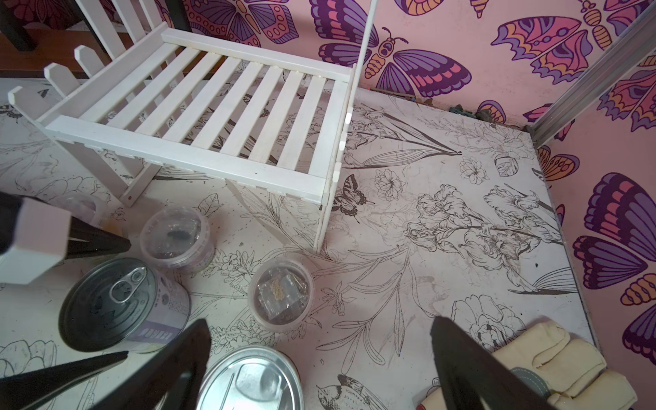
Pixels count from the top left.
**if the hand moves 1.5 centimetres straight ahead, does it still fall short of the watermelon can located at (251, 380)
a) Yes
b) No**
a

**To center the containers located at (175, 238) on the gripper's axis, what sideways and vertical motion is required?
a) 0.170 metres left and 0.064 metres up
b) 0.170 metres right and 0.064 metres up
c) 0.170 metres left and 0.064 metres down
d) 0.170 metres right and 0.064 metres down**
c

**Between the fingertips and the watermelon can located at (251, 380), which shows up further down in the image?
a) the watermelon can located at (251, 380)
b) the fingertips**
a

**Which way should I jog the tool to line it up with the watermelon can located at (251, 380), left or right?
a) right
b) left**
b

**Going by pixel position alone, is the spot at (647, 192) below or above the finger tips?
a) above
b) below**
a

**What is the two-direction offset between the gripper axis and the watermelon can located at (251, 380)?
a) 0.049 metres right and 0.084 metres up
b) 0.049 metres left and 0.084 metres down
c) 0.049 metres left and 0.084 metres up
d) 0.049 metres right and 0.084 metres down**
b

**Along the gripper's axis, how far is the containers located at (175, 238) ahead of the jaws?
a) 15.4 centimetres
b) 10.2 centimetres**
a

